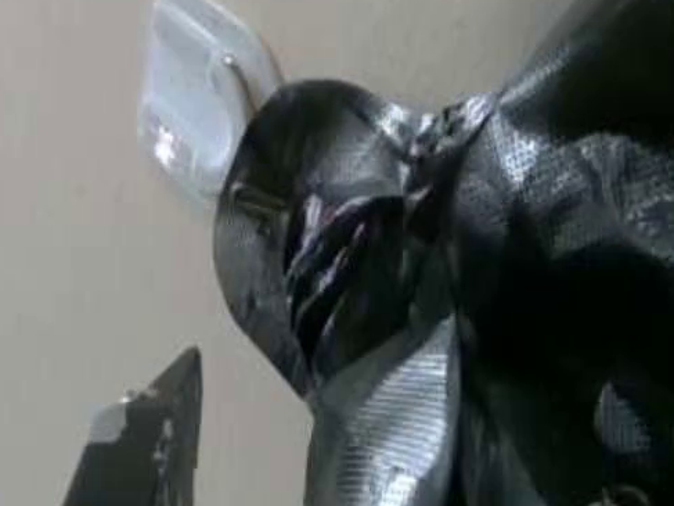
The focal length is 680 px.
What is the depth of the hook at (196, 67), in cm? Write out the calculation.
True size ≈ 4.8 cm
Opposite edges: (149, 151), (229, 10)
Size in pixels = √((229 - 149)² + (151 - 10)²) = 162 px
Depth = focal length × true size / size in pixels = 680 × 4.8 / 162 = 20.1 cm
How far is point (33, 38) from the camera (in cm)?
24.8
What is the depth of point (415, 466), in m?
0.110
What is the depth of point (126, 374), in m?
0.260
